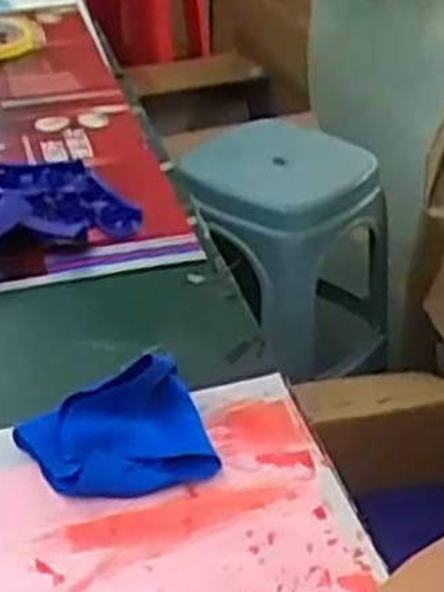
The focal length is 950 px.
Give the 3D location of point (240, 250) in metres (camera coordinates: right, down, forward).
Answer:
(0.031, -0.073, 1.558)

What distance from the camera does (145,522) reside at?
1.555 feet

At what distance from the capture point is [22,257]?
67.6 cm

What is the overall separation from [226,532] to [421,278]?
4.668ft

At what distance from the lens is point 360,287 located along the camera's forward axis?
6.584 ft

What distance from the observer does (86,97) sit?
93.2cm

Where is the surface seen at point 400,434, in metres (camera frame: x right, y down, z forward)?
(0.237, 0.184, 1.243)

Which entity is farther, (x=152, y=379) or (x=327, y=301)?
(x=327, y=301)

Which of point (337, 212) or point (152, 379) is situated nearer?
point (152, 379)

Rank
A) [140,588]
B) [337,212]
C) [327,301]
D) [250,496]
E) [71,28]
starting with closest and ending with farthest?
[140,588] < [250,496] < [71,28] < [337,212] < [327,301]

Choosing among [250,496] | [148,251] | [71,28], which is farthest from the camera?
[71,28]

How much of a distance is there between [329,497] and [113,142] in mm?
476

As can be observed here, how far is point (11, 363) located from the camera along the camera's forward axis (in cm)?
59.6

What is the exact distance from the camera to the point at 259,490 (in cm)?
49.1

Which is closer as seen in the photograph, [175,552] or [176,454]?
[175,552]

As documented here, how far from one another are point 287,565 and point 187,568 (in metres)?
0.048

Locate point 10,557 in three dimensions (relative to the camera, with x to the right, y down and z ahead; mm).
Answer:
(-101, 124, 451)

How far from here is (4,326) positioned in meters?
0.625

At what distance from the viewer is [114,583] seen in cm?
43.8

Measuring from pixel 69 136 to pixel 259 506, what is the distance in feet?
1.554

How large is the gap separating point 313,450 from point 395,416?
74.7cm

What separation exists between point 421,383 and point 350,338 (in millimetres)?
447

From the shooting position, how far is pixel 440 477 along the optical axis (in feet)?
4.104
